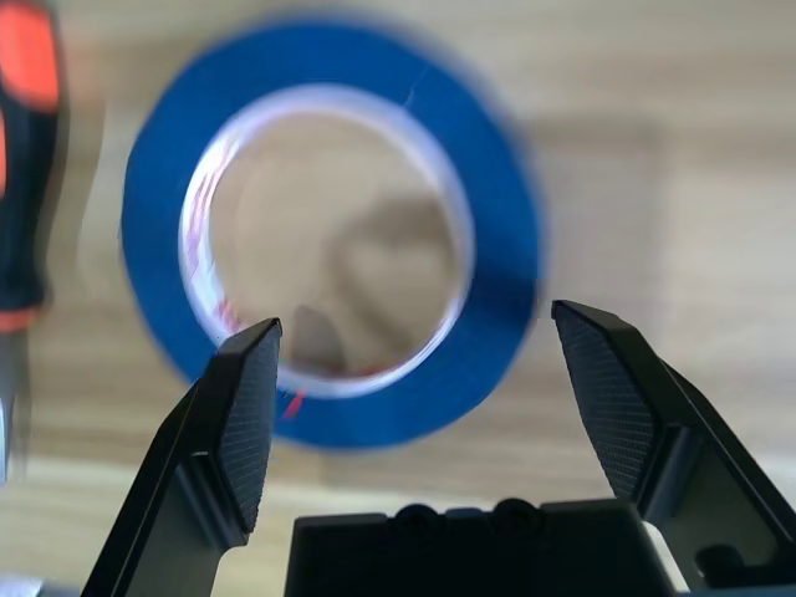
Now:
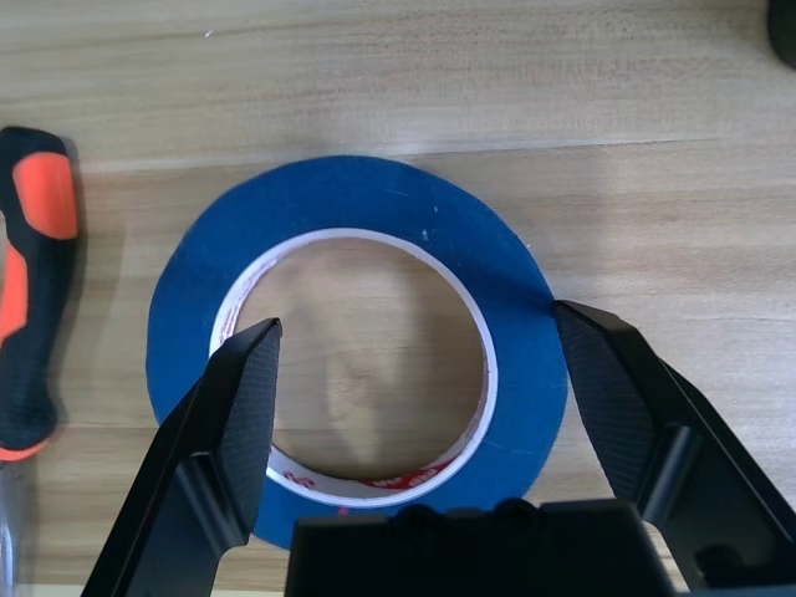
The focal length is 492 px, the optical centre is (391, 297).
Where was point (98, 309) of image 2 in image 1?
[81, 177]
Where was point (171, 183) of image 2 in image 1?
[151, 43]
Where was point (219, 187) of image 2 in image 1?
[199, 47]
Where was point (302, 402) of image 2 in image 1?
[280, 282]
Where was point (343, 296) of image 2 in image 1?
[324, 169]
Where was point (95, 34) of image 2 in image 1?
out of view
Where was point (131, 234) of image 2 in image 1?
[112, 98]
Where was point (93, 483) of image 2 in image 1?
[78, 357]
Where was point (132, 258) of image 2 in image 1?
[113, 123]
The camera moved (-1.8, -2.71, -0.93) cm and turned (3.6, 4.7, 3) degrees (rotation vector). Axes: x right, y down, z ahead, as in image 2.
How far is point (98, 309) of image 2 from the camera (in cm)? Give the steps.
Same point in image 1: (81, 177)
Lens distortion: small
Corrected for the turn = (81, 177) rotated by (-3.6, -4.7, -3) degrees = (20, 221)
Parallax in y = 221 - 309 = -88 px
Pixels from centre = 221 - 297 = -76 px
Depth = (focal length · move down - pixels from centre · move ahead) / parallax = (492 · (-2.71) - (-76) · (-0.93)) / (-88) = (-1333.32 - 70.68) / (-88) = -1404 / (-88) = 16.0 cm
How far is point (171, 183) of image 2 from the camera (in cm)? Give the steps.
Same point in image 1: (151, 43)
Lens distortion: small
Corrected for the turn = (151, 43) rotated by (-3.6, -4.7, -3) degrees = (94, 85)
Parallax in y = 85 - 183 = -98 px
Pixels from centre = 85 - 297 = -212 px
Depth = (focal length · move down - pixels from centre · move ahead) / parallax = (492 · (-2.71) - (-212) · (-0.93)) / (-98) = (-1333.32 - 197.16) / (-98) = -1530.48 / (-98) = 15.6 cm
